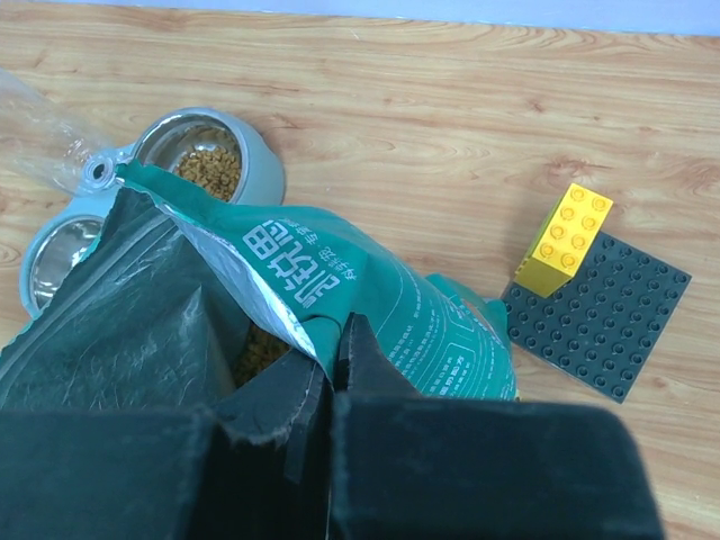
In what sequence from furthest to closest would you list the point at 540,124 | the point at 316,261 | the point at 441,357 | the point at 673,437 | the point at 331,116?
the point at 331,116 > the point at 540,124 > the point at 673,437 > the point at 441,357 > the point at 316,261

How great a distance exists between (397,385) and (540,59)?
1.631ft

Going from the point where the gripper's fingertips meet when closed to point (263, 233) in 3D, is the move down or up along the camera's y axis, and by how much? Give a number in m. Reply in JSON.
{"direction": "up", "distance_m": 0.028}

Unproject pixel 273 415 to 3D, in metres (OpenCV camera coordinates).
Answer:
(-0.013, 0.022, 0.073)

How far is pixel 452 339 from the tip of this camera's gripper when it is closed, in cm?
5.7

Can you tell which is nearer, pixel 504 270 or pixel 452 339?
pixel 452 339

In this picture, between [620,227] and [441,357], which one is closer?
[441,357]

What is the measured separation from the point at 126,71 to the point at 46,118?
21.3 cm

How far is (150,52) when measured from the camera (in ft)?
1.89

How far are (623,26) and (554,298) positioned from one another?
11.07 inches

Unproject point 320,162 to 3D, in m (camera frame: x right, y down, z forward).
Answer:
(-0.042, -0.114, 0.511)

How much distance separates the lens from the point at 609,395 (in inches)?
16.27

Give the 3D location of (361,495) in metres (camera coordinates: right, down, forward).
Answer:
(0.000, 0.014, 0.031)

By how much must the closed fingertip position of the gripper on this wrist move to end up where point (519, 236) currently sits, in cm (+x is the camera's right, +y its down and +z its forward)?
(15.9, -4.9, 31.1)

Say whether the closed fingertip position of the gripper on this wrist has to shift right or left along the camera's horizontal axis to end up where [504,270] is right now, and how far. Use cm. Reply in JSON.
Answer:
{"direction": "right", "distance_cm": 14.4}

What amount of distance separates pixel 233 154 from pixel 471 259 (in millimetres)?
269

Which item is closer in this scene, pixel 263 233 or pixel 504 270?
pixel 263 233

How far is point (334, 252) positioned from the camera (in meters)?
0.14

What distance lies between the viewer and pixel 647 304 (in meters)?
0.42

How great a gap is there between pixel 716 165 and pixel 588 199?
0.620 ft

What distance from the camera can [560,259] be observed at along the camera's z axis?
0.34 meters

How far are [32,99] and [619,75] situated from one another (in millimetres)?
529

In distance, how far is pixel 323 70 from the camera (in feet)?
1.74

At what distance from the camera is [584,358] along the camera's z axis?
422mm

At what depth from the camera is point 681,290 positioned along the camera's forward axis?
417 mm

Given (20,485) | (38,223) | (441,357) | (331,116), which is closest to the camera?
(20,485)

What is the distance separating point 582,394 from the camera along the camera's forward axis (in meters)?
0.42
